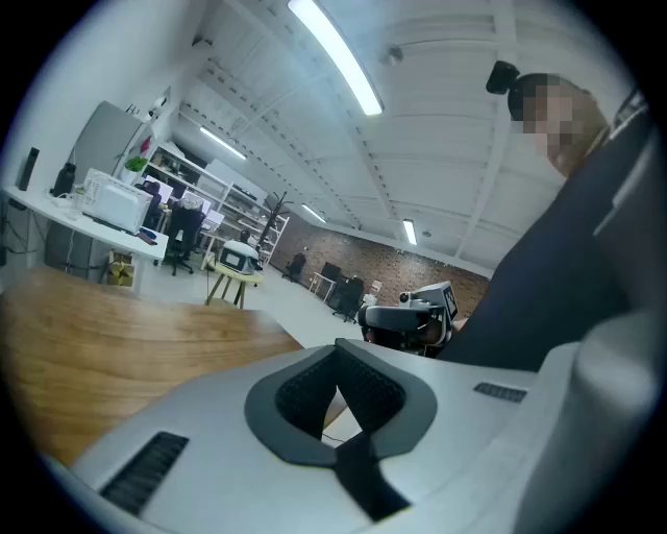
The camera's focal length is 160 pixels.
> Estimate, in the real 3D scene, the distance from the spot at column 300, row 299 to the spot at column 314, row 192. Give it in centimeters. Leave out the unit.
304.6
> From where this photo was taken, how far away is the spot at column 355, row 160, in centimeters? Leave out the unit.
236.5
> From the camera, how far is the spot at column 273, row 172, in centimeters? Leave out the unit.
392.4
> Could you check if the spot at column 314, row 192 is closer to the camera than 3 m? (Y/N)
N.
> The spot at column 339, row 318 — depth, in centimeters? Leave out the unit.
400.9
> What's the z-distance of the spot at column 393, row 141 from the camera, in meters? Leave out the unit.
1.683
